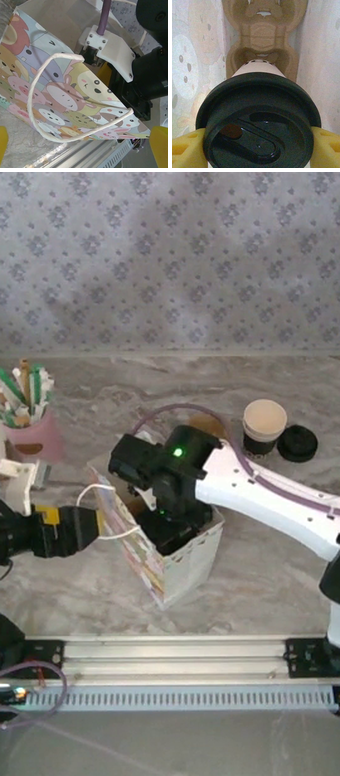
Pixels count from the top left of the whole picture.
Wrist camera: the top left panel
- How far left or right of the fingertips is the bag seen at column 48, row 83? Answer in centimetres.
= left: 3.5
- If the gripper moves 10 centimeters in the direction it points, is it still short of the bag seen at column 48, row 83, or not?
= no
